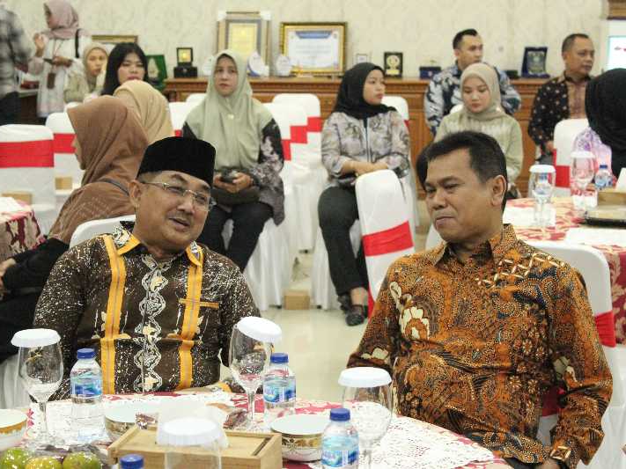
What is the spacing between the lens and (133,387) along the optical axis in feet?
7.74

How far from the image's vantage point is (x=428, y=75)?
9.46m

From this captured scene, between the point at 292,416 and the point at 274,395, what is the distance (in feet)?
0.25

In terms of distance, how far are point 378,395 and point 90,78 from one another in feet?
23.2

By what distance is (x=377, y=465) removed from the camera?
167cm

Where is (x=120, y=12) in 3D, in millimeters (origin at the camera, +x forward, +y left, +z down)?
(10332, 1990, -2290)

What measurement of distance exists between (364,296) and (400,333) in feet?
10.2

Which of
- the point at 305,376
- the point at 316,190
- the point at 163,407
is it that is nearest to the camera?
the point at 163,407

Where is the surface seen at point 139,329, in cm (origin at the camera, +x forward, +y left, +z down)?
(237, 41, 23)

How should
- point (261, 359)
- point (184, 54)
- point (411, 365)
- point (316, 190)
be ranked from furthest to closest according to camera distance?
point (184, 54) > point (316, 190) > point (411, 365) > point (261, 359)

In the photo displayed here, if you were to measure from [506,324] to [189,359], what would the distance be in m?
0.75

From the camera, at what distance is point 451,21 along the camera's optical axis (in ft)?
32.4

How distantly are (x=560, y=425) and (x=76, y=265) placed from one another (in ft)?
3.83

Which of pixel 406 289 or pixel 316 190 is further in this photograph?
pixel 316 190

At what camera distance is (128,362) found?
7.75ft

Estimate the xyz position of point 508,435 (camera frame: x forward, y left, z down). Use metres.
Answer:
(2.13, -0.41, 0.42)

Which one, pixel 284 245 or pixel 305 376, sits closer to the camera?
pixel 305 376

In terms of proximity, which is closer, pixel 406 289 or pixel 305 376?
pixel 406 289

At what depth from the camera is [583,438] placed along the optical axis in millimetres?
2133

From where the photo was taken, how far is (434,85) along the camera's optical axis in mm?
7353

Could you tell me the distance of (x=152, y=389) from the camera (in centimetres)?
235

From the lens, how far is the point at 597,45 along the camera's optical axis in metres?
9.54

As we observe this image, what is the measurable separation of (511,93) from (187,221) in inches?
202
